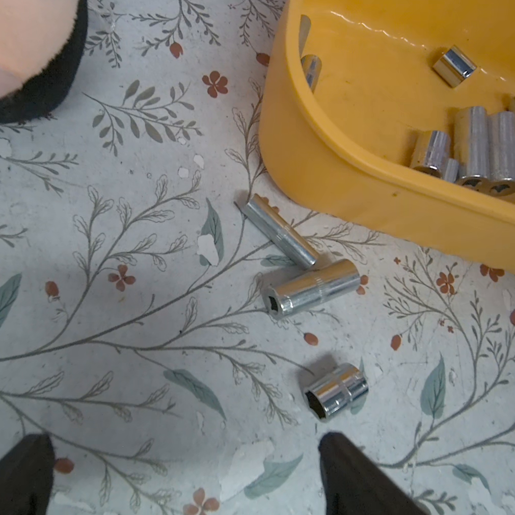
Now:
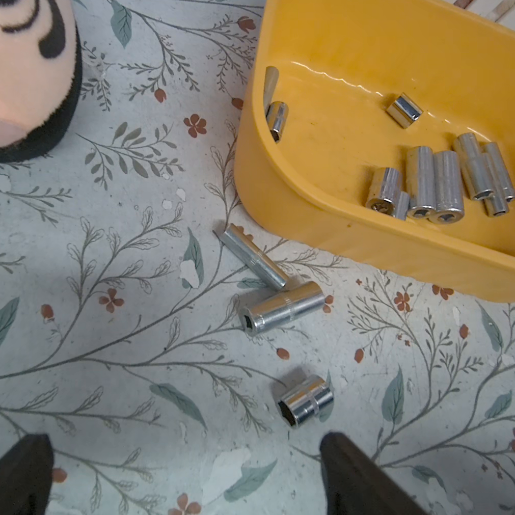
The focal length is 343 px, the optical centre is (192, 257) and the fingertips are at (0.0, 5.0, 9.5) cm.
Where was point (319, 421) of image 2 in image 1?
[351, 413]
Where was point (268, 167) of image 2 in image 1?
[304, 125]
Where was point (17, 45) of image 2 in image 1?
out of view
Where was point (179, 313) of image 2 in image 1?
[196, 293]
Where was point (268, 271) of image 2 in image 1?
[296, 248]
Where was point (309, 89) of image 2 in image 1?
[345, 43]
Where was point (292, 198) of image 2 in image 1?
[330, 161]
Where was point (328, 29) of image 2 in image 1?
out of view
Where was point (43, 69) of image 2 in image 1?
[38, 3]
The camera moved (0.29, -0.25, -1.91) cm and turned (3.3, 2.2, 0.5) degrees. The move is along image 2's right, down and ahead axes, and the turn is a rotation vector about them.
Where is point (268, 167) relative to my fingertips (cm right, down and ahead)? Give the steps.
In image 1: (304, 125)
Lens distortion: small
Without the rotation = (304, 125) rotated by (-3.3, -2.2, -0.5) degrees = (286, 148)
Disparity in y = 148 - 167 = -19 px
Pixels from centre = 148 - 257 = -109 px
Depth = (focal length * move down - pixels from centre * move ahead) / disparity = (343 * (-0.25) - (-109) * (-1.91)) / (-19) = (-85.75 - 208.19) / (-19) = -293.94 / (-19) = 15.5 cm
Right of the camera ~ 3.4 cm
Down from the camera ~ -3.8 cm
Offset = (right, down, depth) - fingertips = (3.4, -3.8, 15.5) - (0.0, 5.0, 9.5) = (3.4, -8.8, 6.0) cm
Between the fingers? no
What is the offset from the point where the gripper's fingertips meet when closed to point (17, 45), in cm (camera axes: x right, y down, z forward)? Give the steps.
In image 1: out of view, so can't triangulate
Estimated depth ~ 12.6 cm
Right of the camera ~ -6.4 cm
Down from the camera ~ -7.3 cm
Offset = (right, down, depth) - fingertips = (-6.4, -7.3, 12.6) - (0.0, 5.0, 9.5) = (-6.4, -12.3, 3.1) cm
Between the fingers? no
